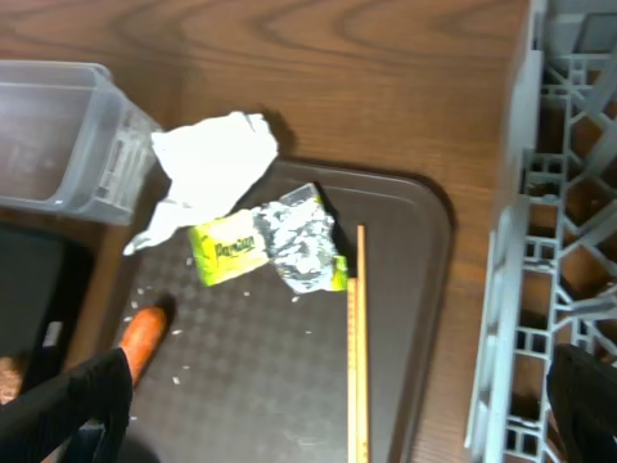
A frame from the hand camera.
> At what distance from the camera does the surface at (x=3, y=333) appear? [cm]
about 45.9 cm
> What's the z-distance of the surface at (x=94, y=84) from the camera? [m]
about 0.397 m
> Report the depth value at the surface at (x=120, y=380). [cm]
about 9.2 cm
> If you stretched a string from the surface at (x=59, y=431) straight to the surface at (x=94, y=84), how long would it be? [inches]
about 15.7 in
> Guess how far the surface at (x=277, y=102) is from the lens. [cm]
about 42.2 cm
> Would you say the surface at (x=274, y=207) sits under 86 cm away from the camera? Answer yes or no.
yes
